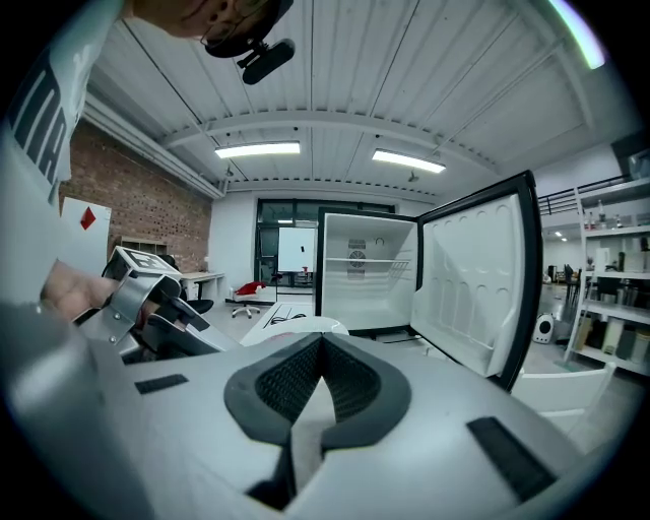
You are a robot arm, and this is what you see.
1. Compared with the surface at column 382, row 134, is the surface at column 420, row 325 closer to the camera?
yes
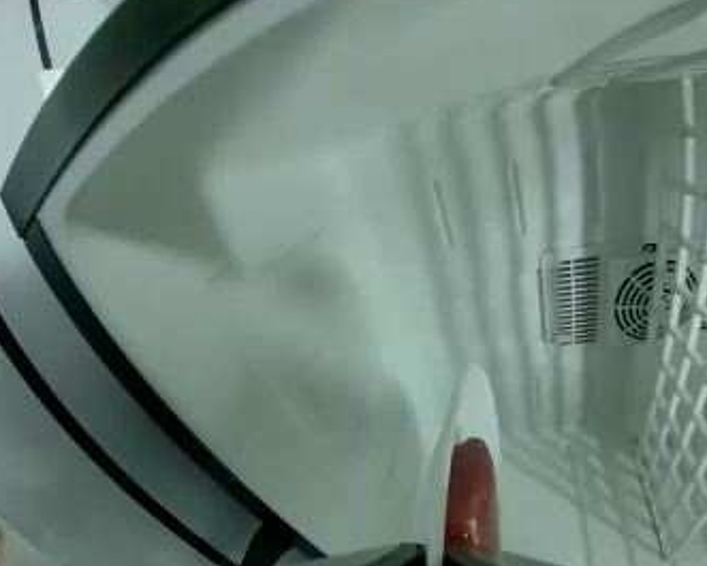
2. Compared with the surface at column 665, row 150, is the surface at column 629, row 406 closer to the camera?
no
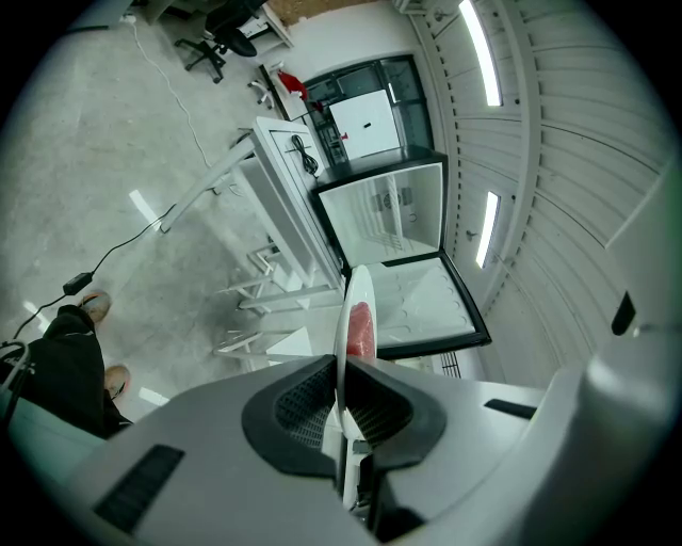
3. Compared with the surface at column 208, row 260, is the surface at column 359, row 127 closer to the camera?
no
